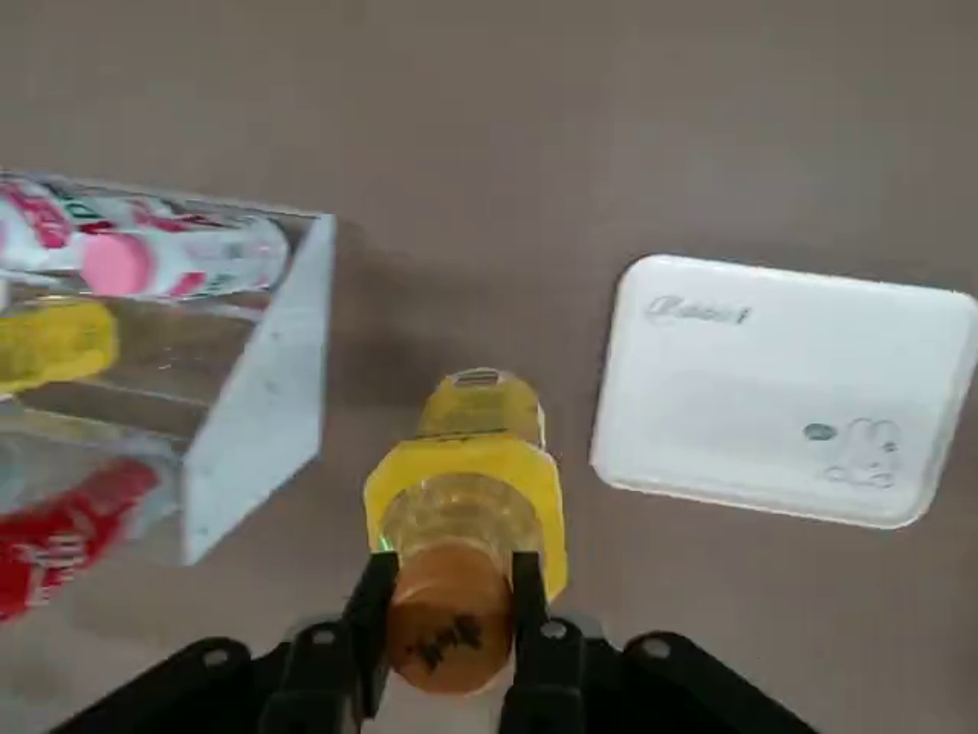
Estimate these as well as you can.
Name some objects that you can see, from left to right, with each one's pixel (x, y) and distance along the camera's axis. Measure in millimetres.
1. white pink bottle: [38, 220]; 418 mm
2. white pink bottle: [181, 257]; 406 mm
3. white rectangular tray: [263, 424]; 471 mm

